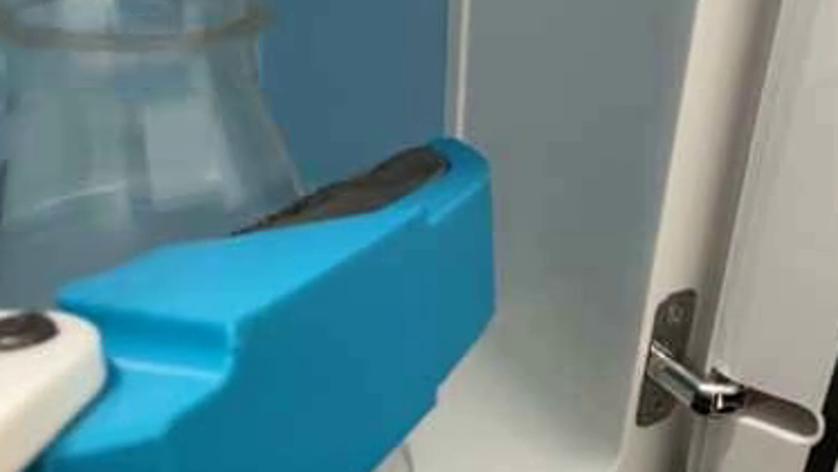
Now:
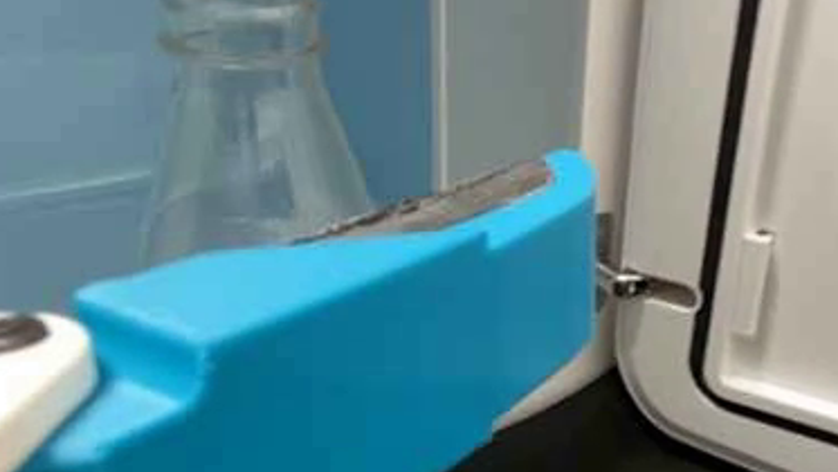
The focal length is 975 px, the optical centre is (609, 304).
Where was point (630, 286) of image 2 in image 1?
[718, 400]
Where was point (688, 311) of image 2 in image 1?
[803, 441]
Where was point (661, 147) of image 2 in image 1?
[786, 206]
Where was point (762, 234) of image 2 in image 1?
out of view
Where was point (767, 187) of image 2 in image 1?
out of view
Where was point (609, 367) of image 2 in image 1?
out of view
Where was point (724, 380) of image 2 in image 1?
out of view
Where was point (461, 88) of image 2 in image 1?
[486, 91]
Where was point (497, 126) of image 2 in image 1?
[535, 150]
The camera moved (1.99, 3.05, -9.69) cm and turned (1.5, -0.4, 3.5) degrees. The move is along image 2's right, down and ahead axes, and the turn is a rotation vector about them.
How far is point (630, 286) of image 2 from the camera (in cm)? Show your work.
Same point in image 1: (718, 400)
Lens distortion: small
With the camera's turn undone = (718, 400) rotated by (-1.5, 0.4, -3.5) degrees = (732, 419)
Parallax in y = 419 - 286 = 133 px
Pixels from centre = 419 - 304 = 115 px
Depth = (focal length × move down - pixels from centre × move ahead) / parallax = (975 × 3.05 - 115 × (-9.69)) / 133 = (2973.75 - (-1114.35)) / 133 = 4088.1 / 133 = 30.7 cm
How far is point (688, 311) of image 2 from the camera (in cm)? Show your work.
Same point in image 1: (803, 441)
Lens distortion: small
With the camera's turn undone = (803, 441) rotated by (-1.5, 0.4, -3.5) degrees = (820, 455)
Parallax in y = 455 - 311 = 144 px
Pixels from centre = 455 - 304 = 151 px
Depth = (focal length × move down - pixels from centre × move ahead) / parallax = (975 × 3.05 - 151 × (-9.69)) / 144 = (2973.75 - (-1463.19)) / 144 = 4436.94 / 144 = 30.8 cm
